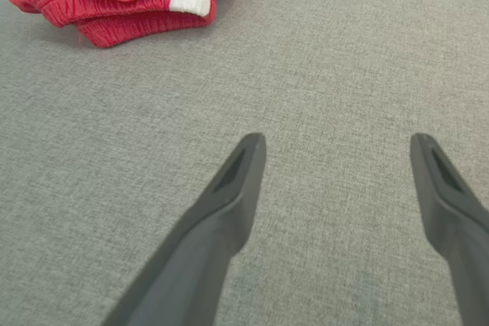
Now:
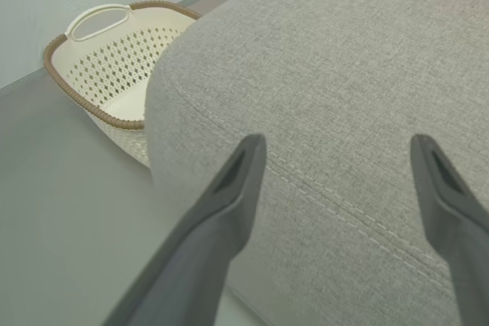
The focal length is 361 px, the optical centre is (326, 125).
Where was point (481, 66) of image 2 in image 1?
[99, 172]
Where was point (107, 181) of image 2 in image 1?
out of view
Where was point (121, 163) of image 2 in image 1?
out of view
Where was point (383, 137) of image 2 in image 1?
out of view
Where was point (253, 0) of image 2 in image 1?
out of view
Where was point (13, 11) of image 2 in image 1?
out of view
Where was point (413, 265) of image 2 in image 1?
out of view
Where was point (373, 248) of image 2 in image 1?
out of view
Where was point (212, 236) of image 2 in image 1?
on the gripper
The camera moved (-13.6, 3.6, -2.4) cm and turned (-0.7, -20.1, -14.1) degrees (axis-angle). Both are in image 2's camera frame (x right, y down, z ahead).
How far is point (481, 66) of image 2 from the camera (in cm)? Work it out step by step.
Same point in image 1: (99, 172)
Lens distortion: small
With the camera's turn undone = (99, 172) rotated by (0.7, 20.1, 14.1) degrees = (245, 127)
Parallax in x = 245 - 481 = -236 px
Pixels from centre = 245 - 326 = -81 px
Depth = (focal length × move right - pixels from centre × move ahead) / parallax = (361 × (-13.6) - (-81) × (-2.4)) / (-236) = (-4909.6 - 194.4) / (-236) = -5104 / (-236) = 21.6 cm
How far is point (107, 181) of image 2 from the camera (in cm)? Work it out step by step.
Same point in image 1: out of view, so can't triangulate
Depth by eye ≈ 45.5 cm
